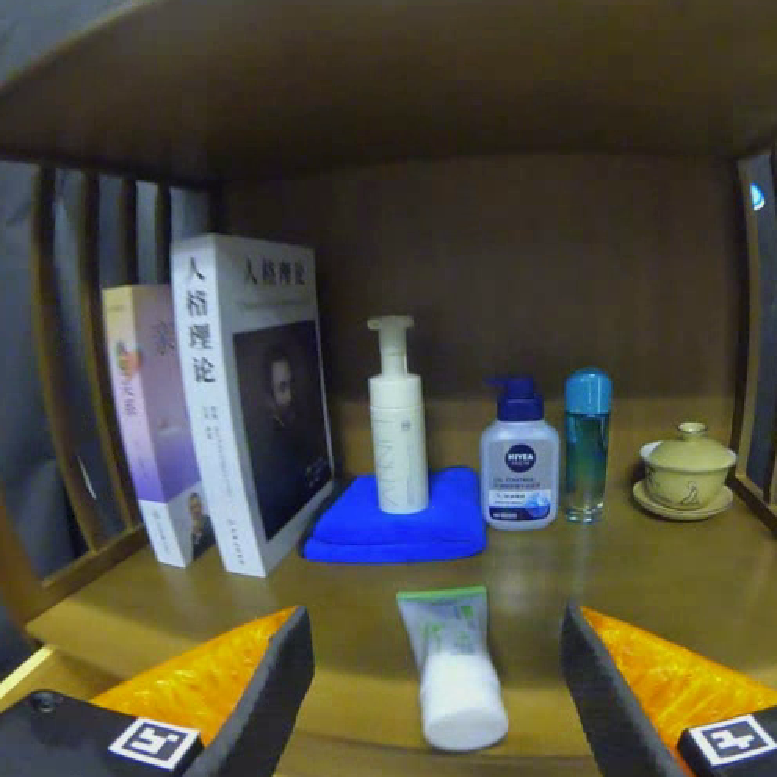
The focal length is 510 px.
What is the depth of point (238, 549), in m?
0.334
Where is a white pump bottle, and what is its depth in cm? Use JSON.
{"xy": [393, 387], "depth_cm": 39.8}
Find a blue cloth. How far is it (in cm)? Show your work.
Location: (365, 536)
Edges: (316, 527), (479, 510)
Apparent span = √((479 − 316)² + (527 − 510)²) = 164 px
Actual span ≈ 12.6 cm
Distance = focal length × actual span ÷ apparent span = 510 × 12.6 ÷ 164 = 39.2 cm
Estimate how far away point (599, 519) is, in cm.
41.2
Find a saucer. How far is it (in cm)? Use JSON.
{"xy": [721, 500], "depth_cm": 39.2}
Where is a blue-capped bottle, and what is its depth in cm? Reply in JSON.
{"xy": [589, 387], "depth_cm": 38.2}
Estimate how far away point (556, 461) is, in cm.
39.2
